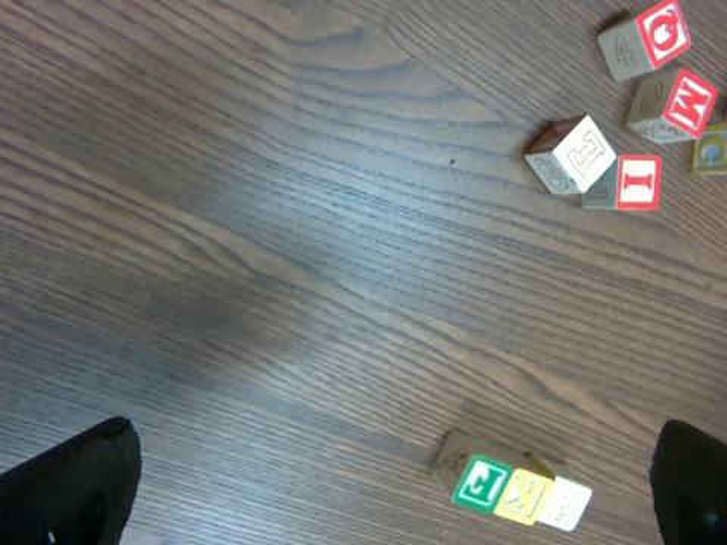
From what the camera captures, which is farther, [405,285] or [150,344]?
[405,285]

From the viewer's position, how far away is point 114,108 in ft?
0.748

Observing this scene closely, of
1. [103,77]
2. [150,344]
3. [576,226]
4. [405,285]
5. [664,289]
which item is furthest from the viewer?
[664,289]

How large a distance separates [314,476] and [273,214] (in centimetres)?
14.7

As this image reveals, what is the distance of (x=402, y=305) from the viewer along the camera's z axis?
0.901 ft

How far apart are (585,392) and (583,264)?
8.6 cm

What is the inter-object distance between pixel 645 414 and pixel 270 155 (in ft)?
0.983

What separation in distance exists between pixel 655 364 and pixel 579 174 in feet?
0.520

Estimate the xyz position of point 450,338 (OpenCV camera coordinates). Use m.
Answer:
(0.051, 0.038, 0.285)

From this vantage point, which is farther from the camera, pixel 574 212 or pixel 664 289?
pixel 664 289

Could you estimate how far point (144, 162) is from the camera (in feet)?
0.768

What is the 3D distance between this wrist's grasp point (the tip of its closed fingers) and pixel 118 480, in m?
0.048

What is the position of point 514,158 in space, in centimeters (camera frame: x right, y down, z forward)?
(8.7, -6.6, 27.9)

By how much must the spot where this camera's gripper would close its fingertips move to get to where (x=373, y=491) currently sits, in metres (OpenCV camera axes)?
(0.002, 0.094, 0.192)

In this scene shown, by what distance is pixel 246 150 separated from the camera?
24.4cm

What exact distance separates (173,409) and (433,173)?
183 millimetres

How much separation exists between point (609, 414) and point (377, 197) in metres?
0.216

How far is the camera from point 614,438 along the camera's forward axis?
325mm

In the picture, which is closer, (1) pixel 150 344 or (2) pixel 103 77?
(2) pixel 103 77

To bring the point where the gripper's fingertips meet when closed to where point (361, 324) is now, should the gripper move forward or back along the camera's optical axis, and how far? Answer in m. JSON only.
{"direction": "forward", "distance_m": 0.176}

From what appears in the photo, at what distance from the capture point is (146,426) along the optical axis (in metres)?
0.251

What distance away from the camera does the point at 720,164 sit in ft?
0.949

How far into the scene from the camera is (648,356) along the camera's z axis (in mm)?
322

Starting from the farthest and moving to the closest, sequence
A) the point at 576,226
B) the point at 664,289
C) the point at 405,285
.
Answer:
the point at 664,289 > the point at 576,226 > the point at 405,285

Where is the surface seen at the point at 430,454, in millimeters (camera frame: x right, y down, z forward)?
(41, 109, 293)

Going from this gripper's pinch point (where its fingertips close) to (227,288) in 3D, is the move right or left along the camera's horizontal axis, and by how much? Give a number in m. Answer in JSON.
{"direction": "left", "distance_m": 0.072}

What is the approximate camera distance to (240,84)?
0.239m
